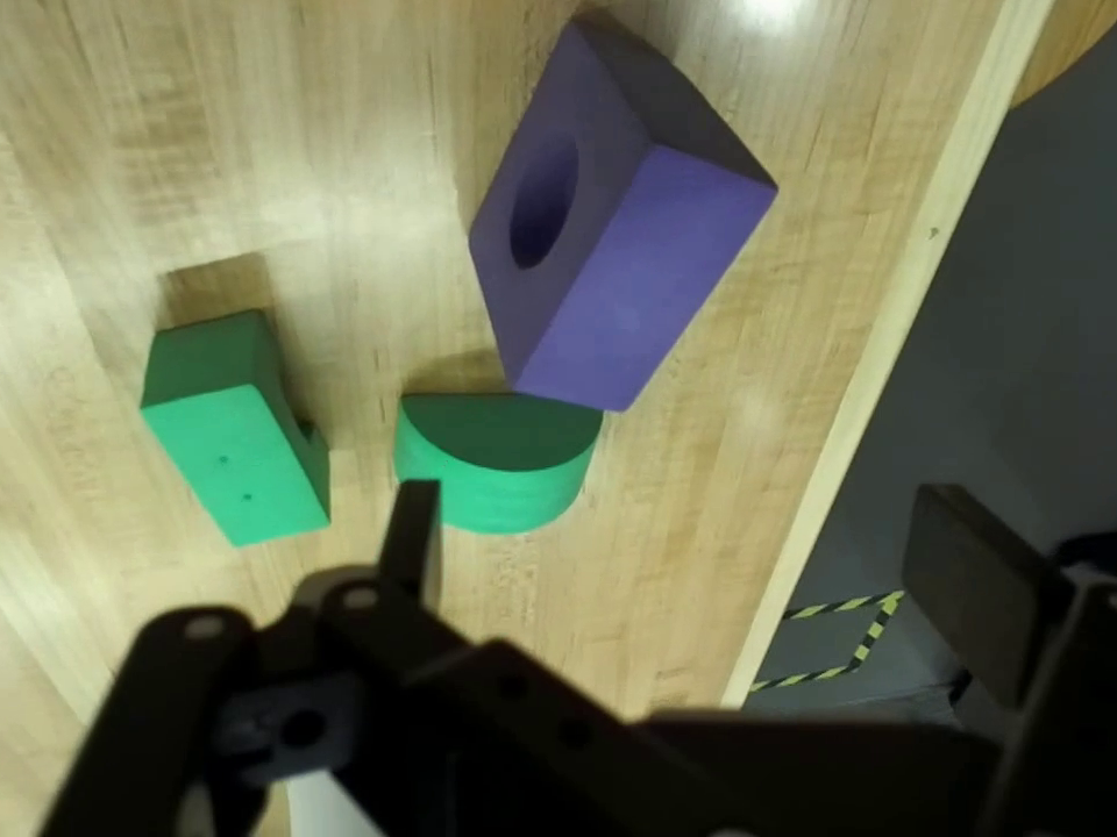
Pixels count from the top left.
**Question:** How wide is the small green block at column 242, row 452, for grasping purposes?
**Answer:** 4.0 centimetres.

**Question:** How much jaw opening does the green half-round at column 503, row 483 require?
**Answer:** 7.4 centimetres.

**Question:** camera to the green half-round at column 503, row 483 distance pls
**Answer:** 30.5 centimetres.

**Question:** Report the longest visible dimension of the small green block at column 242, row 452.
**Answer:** 8.1 centimetres.

